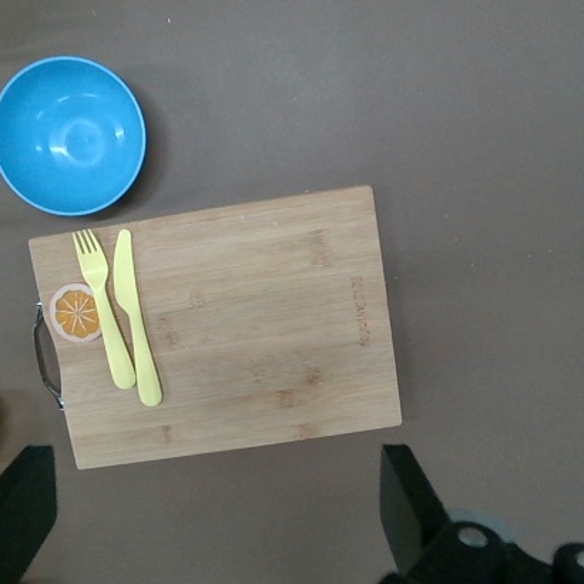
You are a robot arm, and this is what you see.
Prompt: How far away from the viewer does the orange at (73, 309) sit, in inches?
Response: 20.7in

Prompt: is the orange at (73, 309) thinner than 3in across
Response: yes

